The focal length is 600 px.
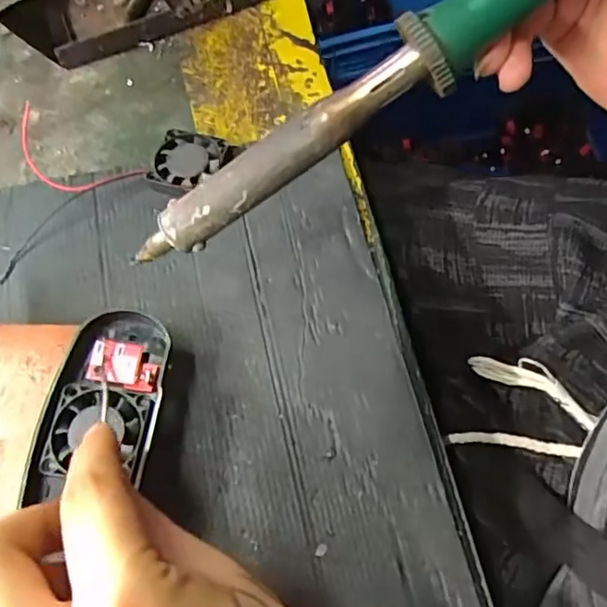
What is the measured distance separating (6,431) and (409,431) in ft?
0.623

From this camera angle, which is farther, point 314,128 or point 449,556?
point 449,556

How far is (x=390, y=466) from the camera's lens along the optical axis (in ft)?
0.954

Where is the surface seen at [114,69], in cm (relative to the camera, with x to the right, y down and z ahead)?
(-12.6, -15.6, 40.0)

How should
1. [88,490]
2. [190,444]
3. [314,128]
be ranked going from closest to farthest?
[88,490]
[314,128]
[190,444]

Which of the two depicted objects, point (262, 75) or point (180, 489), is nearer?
point (180, 489)

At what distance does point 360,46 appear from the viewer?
0.945 metres

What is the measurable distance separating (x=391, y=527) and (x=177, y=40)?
0.332 m

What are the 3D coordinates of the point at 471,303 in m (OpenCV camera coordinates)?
(0.111, 0.000, 0.394)

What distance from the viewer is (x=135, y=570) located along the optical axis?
17.7 centimetres

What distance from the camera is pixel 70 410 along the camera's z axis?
0.278 m

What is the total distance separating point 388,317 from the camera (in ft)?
1.051

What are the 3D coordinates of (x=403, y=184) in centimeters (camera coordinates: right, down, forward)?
(7.0, -8.2, 41.2)

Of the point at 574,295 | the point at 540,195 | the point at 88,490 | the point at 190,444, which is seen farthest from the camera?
the point at 540,195

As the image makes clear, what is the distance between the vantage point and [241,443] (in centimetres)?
30.1

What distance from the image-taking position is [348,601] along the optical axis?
0.272 meters

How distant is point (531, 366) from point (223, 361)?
18.5cm

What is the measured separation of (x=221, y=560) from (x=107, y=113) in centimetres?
29.0

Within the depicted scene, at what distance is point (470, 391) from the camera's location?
0.414m

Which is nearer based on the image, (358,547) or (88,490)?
(88,490)

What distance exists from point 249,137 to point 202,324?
0.411 ft

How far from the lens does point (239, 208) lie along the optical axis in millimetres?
239

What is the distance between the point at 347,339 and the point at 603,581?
0.178m
